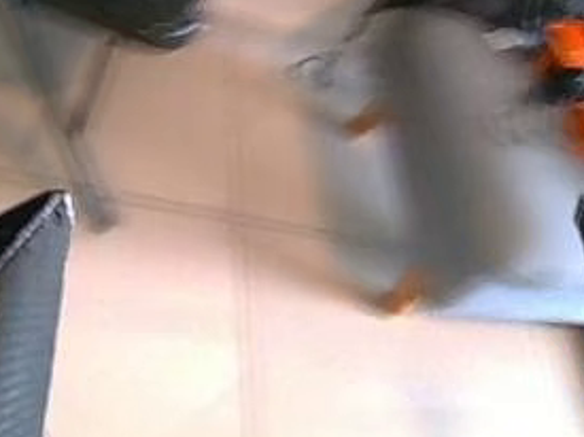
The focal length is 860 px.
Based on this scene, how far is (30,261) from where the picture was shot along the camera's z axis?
3.78 inches

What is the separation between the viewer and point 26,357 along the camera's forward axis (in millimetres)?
93

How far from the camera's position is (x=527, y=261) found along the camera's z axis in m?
1.033

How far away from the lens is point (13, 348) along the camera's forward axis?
0.291 ft

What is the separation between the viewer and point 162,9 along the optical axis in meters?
0.917
